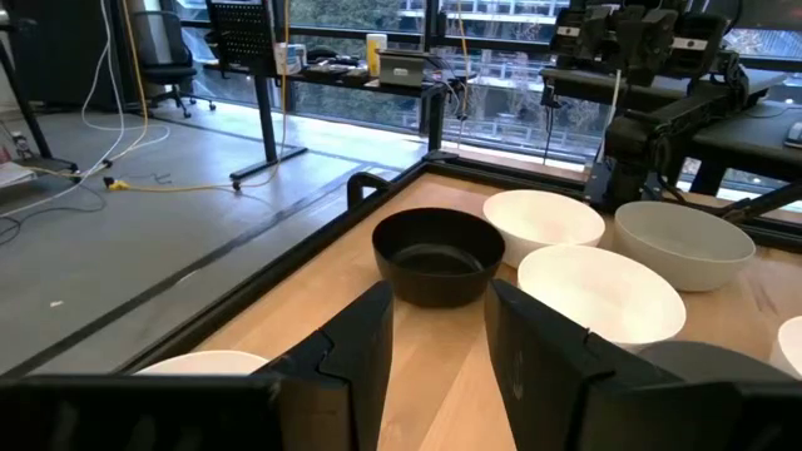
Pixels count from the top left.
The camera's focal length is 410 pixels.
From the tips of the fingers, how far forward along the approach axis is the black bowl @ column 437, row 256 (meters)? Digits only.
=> 0.406
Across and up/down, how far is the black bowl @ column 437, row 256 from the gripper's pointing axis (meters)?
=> 0.033 to the right, 0.165 down
